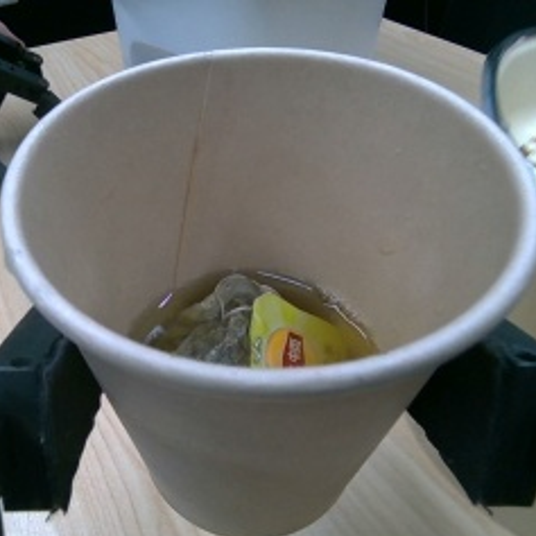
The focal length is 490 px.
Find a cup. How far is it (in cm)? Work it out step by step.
Position in the image: (168, 28)
Opposite edges: (118, 33), (376, 33)
Size in pixels = 376 − 118 = 258 px
Real size ≈ 17.9 cm
Depth = focal length × real size / size in pixels = 490 × 17.9 / 258 = 34.0 cm
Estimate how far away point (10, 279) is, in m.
0.281
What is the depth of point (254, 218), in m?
0.124
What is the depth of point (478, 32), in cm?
154.7
